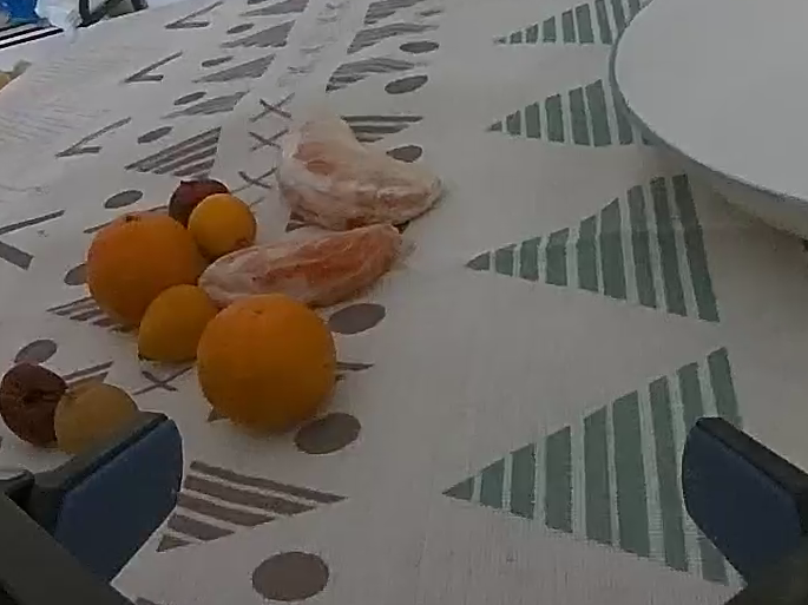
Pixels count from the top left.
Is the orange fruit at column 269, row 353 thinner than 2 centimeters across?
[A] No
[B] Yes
A
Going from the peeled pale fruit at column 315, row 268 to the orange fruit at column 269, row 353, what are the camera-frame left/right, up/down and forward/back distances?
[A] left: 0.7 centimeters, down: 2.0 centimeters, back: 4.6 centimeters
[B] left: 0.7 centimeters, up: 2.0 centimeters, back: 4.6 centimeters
A
